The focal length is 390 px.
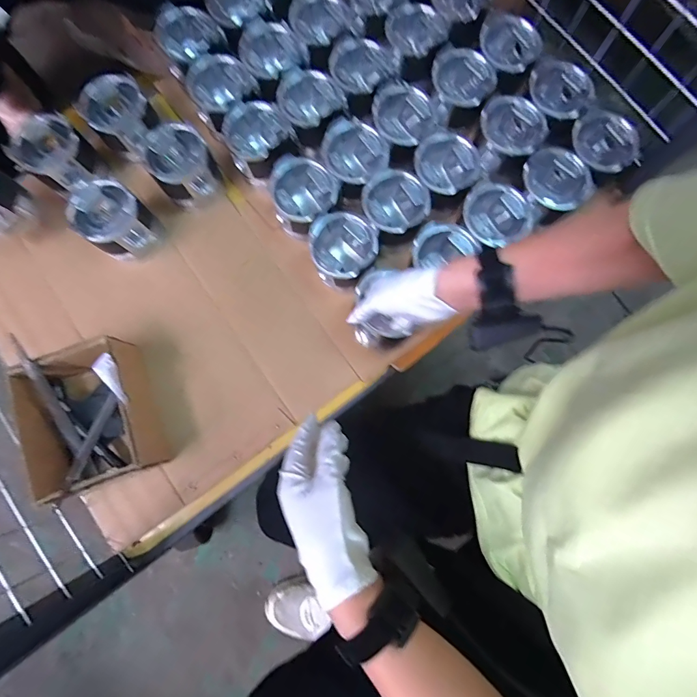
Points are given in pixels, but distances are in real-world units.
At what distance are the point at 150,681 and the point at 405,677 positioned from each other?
72.3cm

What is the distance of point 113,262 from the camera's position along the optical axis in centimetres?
64.5

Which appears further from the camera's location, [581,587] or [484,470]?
[484,470]

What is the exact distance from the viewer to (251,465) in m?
0.60

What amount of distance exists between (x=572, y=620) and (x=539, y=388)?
0.875ft

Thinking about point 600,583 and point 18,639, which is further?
point 18,639

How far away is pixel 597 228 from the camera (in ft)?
1.13

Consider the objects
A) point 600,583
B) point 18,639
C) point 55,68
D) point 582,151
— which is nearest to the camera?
point 600,583

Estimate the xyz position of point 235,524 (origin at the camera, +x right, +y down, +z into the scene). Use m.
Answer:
(-0.220, 0.344, 0.754)

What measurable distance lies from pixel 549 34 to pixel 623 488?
28.04 inches

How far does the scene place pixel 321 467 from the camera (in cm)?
34.1

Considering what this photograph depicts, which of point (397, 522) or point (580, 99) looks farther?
point (580, 99)

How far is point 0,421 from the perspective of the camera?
21.88 inches

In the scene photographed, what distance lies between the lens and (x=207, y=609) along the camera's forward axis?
0.74m

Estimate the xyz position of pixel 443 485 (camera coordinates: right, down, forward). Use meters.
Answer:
(0.119, 0.172, 0.486)

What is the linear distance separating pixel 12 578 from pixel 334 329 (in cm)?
50.0

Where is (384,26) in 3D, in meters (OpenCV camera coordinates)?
(0.057, -0.520, 0.625)

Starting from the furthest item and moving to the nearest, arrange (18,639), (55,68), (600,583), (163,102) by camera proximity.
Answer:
(55,68) → (163,102) → (18,639) → (600,583)

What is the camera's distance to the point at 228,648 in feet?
2.38

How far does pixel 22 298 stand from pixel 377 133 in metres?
0.64

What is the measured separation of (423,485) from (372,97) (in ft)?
1.89

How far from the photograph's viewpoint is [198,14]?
2.054 feet

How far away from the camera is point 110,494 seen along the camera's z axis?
1.969 ft
